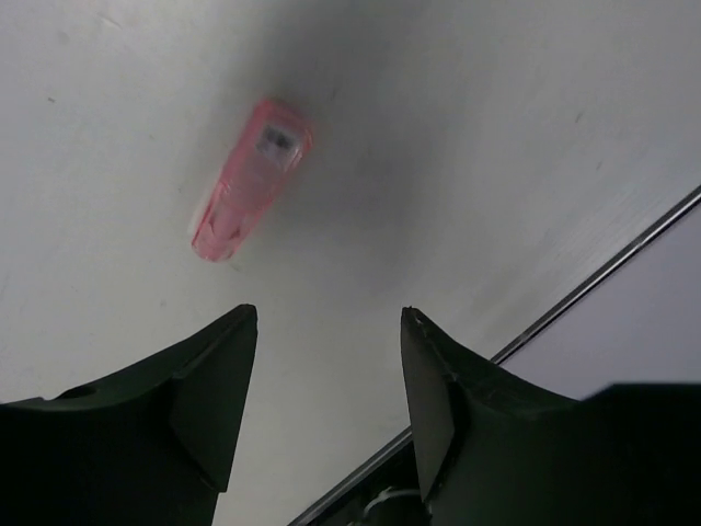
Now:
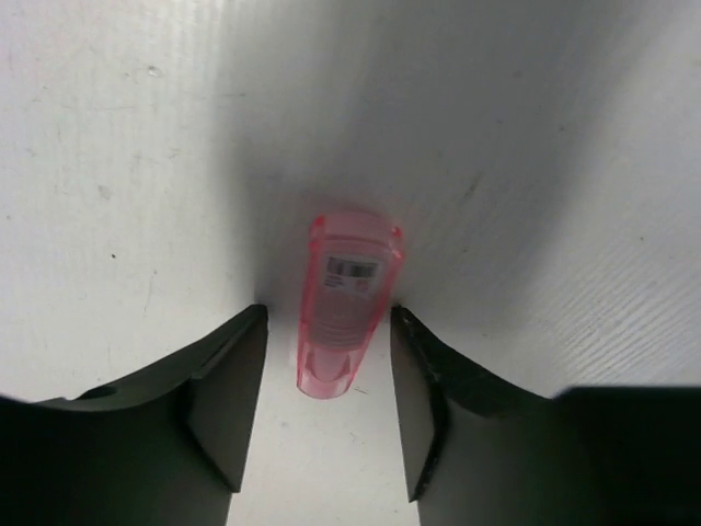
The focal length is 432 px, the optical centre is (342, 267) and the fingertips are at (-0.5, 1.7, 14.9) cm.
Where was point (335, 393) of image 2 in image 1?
[221, 256]
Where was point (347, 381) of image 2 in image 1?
[234, 246]
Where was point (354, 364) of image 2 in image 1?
[245, 229]
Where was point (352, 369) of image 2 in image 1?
[242, 234]
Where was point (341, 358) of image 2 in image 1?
[238, 220]
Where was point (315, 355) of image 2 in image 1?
[219, 211]
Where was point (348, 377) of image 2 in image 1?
[237, 241]
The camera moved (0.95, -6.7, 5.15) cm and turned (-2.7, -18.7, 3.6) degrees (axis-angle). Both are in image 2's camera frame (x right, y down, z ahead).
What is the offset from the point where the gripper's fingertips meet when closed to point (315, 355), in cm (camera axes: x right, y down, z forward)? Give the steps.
Match in image 1: (219, 211)
Lens distortion: small
Corrected for the turn = (219, 211) rotated by (2.7, 18.7, -3.6) degrees = (359, 196)
Parallax in y = 196 − 355 = -159 px
Pixels from centre = 196 − 267 = -71 px
Depth = (focal length × move down − pixels from centre × move ahead) / parallax = (432 × (-6.7) − (-71) × 5.15) / (-159) = (-2894.4 − (-365.65)) / (-159) = -2528.75 / (-159) = 15.9 cm
Right of the camera = (x − centre x) × depth / focal length = (315 − 342) × 15.9 / 432 = -1.0 cm
Down from the camera = (y − centre y) × depth / focal length = (355 − 267) × 15.9 / 432 = 3.2 cm
Offset = (right, down, depth) − fingertips = (-1.0, 3.2, 15.9) − (-0.5, 1.7, 14.9) = (-0.5, 1.5, 1.0) cm
Between the fingers? maybe
